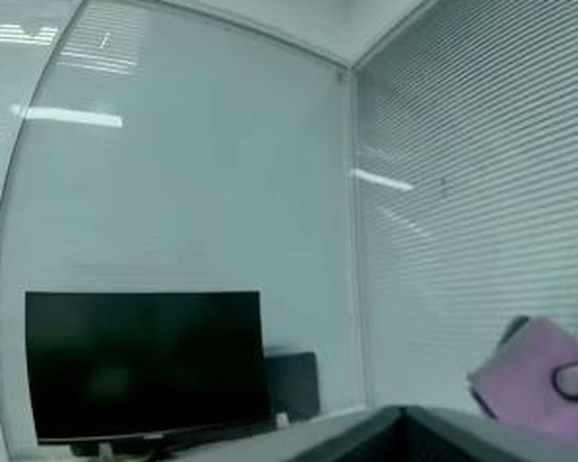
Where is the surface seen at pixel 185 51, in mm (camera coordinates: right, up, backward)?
(-479, 763, -1227)

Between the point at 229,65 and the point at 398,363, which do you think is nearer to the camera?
the point at 398,363

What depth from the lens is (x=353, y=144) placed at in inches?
55.92

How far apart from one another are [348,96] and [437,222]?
3.035 ft

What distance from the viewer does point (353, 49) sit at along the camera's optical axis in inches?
58.13

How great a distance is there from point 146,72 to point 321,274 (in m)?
1.09

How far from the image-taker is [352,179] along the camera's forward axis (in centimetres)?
139.1

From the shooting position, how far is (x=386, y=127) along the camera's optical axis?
3.974 ft

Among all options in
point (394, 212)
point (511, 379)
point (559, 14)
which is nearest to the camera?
point (511, 379)

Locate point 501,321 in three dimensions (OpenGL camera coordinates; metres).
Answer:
(0.576, -0.249, -0.637)

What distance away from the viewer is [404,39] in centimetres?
116.8

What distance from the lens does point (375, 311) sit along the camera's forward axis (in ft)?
3.75

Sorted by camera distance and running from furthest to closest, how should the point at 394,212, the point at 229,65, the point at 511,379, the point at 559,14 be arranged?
the point at 229,65
the point at 394,212
the point at 559,14
the point at 511,379

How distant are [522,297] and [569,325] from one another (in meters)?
0.15

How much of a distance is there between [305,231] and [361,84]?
83.8 centimetres

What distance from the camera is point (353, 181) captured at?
4.537ft

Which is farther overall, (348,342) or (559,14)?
(348,342)

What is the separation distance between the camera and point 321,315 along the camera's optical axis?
119.5 cm

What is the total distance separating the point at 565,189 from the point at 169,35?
1578 millimetres

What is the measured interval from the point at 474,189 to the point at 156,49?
4.447 ft

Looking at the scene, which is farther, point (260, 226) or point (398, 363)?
point (260, 226)

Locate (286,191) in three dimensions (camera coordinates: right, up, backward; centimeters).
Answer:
(-1.5, 16.8, -126.7)

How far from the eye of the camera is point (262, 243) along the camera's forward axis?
1180 millimetres
